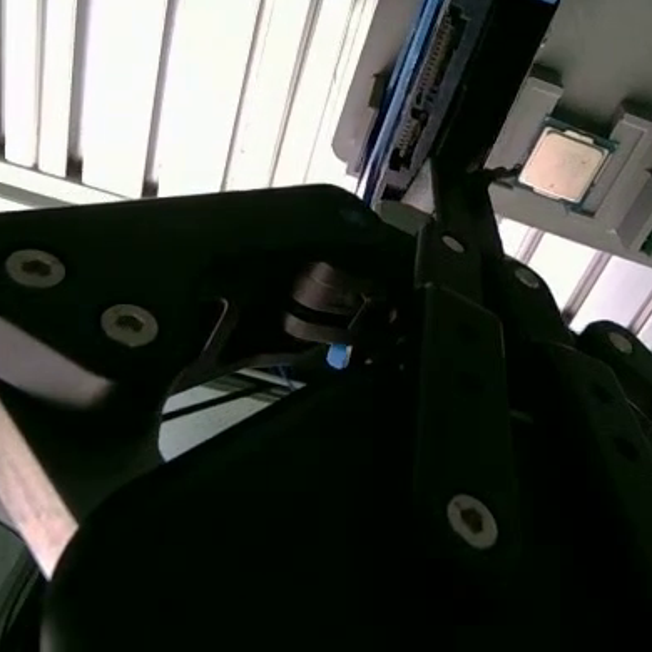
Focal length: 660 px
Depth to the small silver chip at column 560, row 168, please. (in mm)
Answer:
304
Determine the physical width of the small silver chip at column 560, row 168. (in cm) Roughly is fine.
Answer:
3
